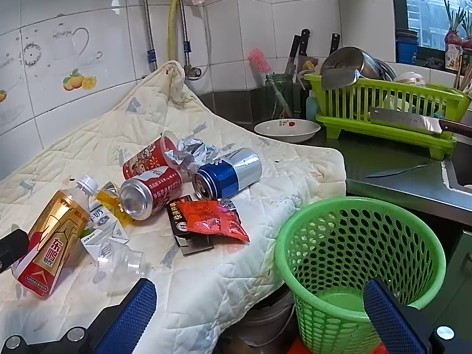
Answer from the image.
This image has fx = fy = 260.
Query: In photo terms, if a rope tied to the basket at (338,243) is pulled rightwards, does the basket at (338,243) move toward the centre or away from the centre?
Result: Away from the centre.
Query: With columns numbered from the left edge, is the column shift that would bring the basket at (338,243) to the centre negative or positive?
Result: Negative.
